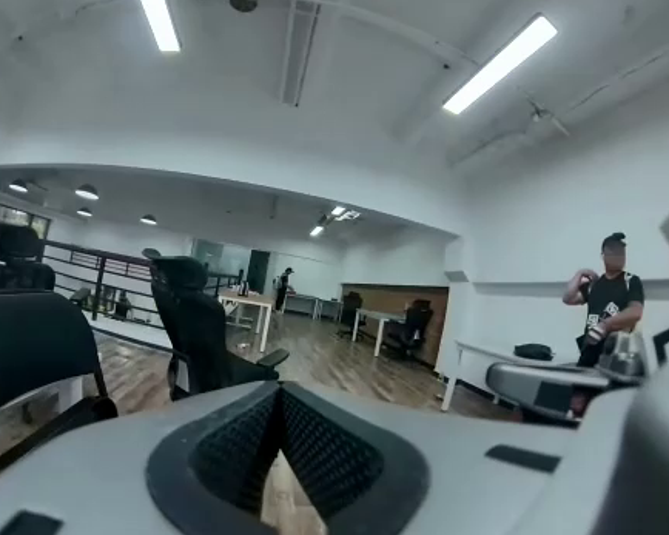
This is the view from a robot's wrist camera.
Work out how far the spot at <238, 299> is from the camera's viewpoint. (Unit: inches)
117.4 inches

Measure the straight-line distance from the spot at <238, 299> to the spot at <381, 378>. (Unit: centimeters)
223.3 centimeters

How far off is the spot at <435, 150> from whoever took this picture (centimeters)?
342.3 centimeters

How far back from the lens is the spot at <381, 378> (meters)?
3.054 meters

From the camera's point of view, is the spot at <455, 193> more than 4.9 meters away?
nope

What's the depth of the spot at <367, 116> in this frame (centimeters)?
301.8 centimeters

